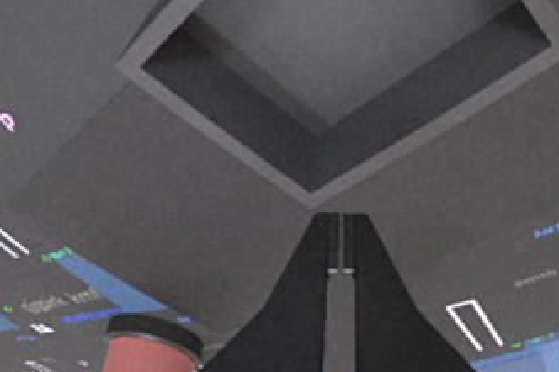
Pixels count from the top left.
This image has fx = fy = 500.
Looking through the camera, the tray at pixel (347, 14) is about 18.7 centimetres away.
The camera is separated from point (541, 334) by 38.5 centimetres.
Taken left-right from the claw, point (541, 334) is located 17.6 centimetres to the right.
